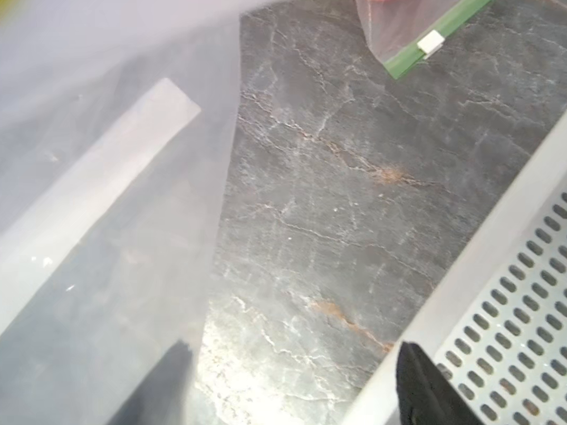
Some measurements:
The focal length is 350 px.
Relative to the gripper, the basket located at [534, 197] is on the right.
Projected onto the approach axis, the distance from the fingertips to the basket located at [534, 197] comes to 6.6 centimetres.
